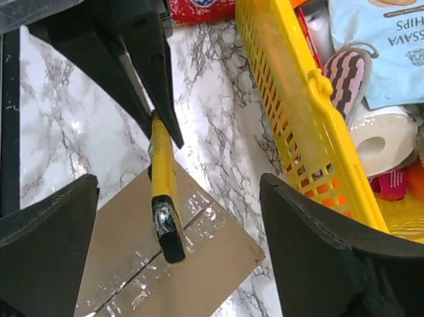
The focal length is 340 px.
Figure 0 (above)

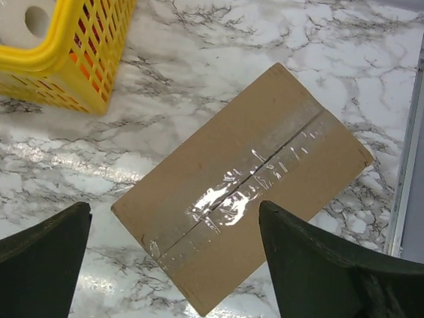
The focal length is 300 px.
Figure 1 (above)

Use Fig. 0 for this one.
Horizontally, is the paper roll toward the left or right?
right
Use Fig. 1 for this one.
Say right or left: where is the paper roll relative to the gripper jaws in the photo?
left
